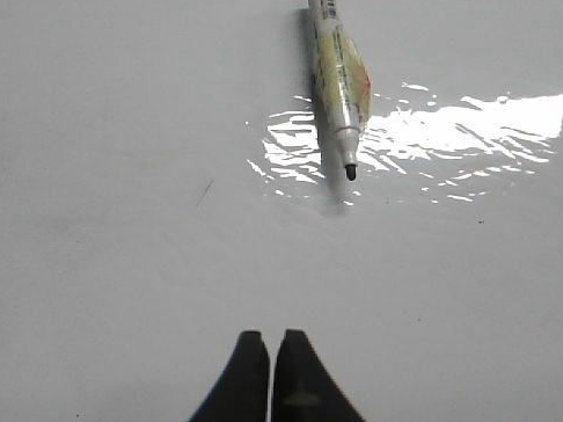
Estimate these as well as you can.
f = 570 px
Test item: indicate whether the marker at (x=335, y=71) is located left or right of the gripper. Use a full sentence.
For alignment with the marker at (x=335, y=71), the direction of travel is right.
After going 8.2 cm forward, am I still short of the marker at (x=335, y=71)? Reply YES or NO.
YES
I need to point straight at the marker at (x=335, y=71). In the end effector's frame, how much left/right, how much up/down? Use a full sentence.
The sideways and vertical offset from the gripper's axis to the marker at (x=335, y=71) is 3.5 cm to the right and 3.6 cm up.
